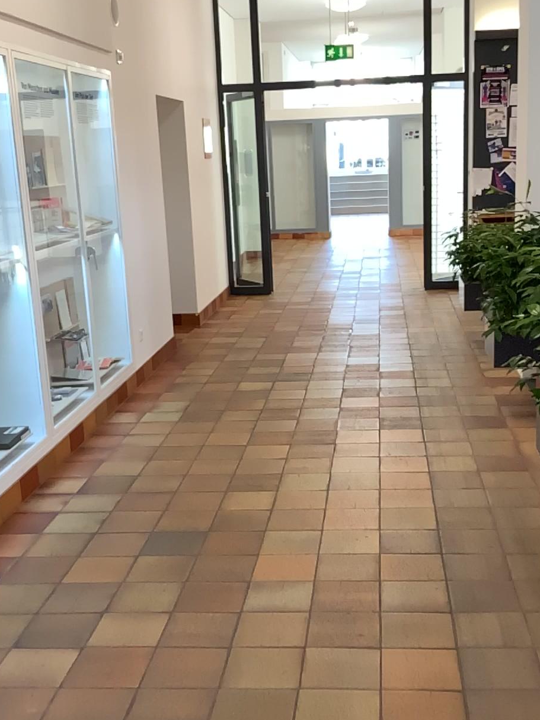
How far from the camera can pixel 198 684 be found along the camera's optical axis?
2972mm

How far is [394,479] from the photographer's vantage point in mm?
4633

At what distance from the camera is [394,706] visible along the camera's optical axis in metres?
2.80

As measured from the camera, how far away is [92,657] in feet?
10.4

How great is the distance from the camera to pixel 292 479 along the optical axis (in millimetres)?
4737

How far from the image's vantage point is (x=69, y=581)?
3741 mm

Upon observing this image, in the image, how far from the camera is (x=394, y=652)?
3.09 m

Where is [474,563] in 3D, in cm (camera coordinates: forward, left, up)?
(368, -80, -80)

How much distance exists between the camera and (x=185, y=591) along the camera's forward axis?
11.8ft

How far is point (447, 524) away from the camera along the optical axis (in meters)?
4.07
